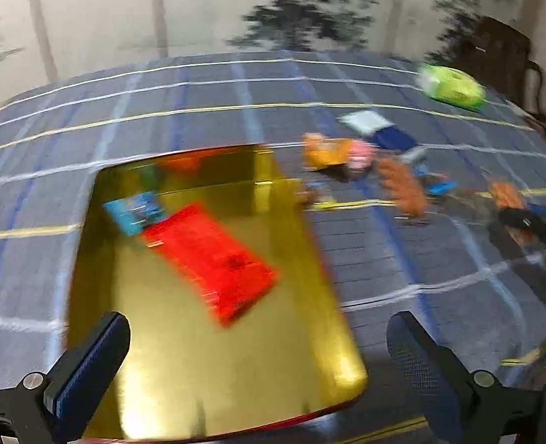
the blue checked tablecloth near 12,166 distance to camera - 33.9 cm
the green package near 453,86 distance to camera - 51.0 cm
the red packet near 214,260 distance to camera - 24.0 cm
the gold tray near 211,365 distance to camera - 19.9 cm
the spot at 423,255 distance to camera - 27.5 cm
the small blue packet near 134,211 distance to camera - 26.0 cm
